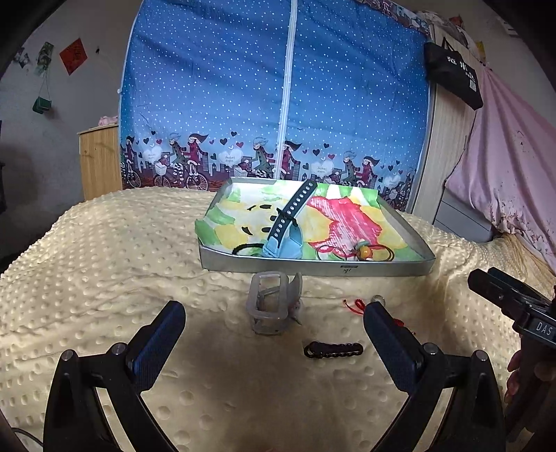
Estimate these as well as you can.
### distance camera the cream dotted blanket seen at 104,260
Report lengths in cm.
21.5

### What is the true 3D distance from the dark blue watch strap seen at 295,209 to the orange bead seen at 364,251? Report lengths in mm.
139

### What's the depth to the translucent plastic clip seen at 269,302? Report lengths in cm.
21.6

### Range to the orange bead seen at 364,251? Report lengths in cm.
30.0

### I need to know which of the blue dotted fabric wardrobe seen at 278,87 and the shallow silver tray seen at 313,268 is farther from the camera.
blue dotted fabric wardrobe

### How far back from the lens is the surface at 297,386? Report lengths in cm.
13.5

